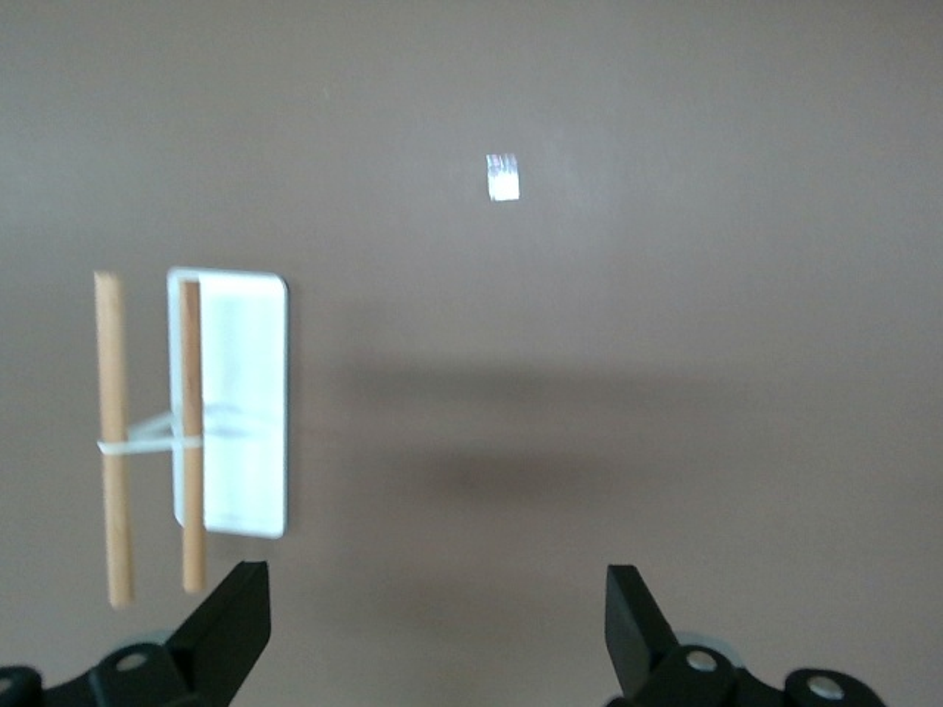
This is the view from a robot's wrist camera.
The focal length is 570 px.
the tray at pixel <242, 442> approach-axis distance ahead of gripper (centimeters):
35.2
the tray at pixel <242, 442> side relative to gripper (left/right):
left
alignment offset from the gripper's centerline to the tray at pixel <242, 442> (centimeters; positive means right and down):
[-20.4, 4.4]
